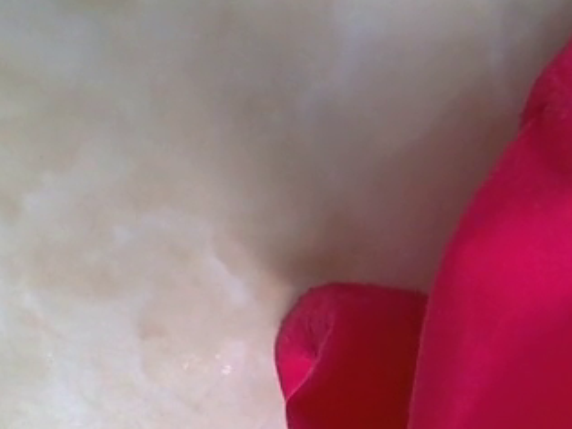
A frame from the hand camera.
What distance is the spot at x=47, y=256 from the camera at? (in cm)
15.2 cm
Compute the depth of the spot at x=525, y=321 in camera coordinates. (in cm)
15.9 cm
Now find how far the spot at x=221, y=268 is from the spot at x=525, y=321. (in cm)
7.0 cm
